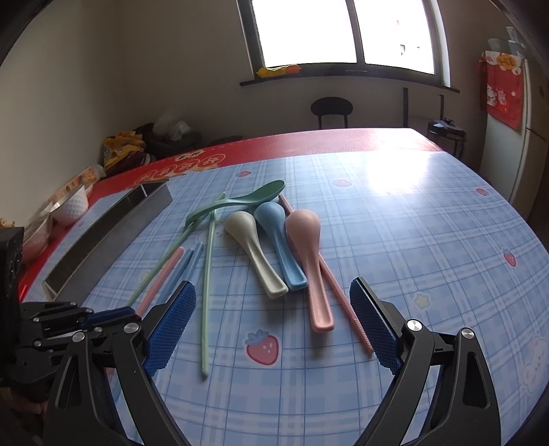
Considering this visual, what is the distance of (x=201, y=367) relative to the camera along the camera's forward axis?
12.8 centimetres

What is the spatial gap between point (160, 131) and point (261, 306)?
122.5 centimetres

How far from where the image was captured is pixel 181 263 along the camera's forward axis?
8.45 inches

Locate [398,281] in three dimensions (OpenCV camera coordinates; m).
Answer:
(0.111, 0.047, 0.157)

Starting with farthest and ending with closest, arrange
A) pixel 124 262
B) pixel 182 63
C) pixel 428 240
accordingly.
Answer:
pixel 182 63, pixel 124 262, pixel 428 240

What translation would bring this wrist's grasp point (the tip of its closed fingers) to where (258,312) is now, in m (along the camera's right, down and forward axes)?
(-0.011, 0.032, 0.034)

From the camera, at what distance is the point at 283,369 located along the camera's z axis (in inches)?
4.81

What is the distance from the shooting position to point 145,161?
2.855ft

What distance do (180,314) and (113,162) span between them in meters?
1.02

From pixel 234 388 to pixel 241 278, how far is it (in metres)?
0.10

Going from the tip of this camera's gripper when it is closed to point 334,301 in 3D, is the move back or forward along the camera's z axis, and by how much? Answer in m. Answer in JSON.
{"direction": "forward", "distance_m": 0.029}

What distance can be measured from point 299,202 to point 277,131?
43.17 inches

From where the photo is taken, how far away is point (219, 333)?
151 millimetres

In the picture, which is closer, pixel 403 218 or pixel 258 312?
pixel 258 312

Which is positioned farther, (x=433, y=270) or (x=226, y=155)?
(x=226, y=155)

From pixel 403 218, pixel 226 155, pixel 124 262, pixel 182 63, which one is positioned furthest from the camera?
pixel 182 63

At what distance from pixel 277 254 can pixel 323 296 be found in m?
0.07

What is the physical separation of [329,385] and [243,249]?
158 millimetres

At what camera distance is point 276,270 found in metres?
0.19

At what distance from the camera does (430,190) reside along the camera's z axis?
9.81 inches

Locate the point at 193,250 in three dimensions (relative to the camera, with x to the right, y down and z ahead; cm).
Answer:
(-8.9, 2.6, 23.1)

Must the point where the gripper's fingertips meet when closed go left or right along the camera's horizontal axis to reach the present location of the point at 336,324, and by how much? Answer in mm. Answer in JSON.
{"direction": "right", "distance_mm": 48}

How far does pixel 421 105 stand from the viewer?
980 millimetres

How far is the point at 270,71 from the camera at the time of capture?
3.222ft

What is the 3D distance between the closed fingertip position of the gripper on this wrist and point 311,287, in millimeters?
48

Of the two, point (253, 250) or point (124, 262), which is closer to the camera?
point (253, 250)

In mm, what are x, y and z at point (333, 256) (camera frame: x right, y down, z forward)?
(59, 27, 196)
